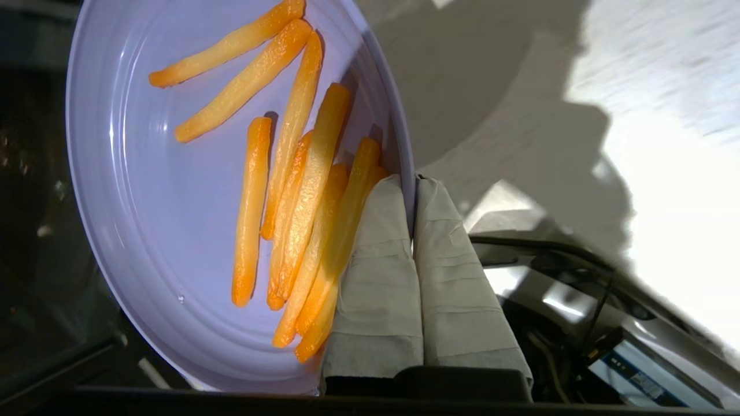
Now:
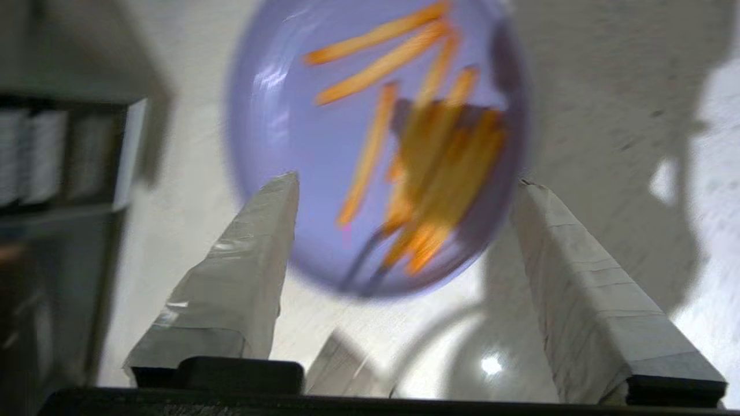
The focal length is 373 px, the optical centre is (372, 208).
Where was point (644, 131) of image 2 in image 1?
out of view
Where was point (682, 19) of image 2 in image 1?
out of view
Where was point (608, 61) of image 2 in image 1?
out of view
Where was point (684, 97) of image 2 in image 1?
out of view
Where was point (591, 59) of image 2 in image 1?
out of view
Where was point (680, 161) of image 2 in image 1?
out of view
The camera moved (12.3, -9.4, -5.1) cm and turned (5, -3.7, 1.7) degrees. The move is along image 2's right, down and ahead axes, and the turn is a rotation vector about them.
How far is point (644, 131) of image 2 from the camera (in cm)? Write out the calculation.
In image 1: out of view, so can't triangulate
Depth ≈ 16.6 cm
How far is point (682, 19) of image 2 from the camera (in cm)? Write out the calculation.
In image 1: out of view, so can't triangulate
Depth ≈ 15.3 cm
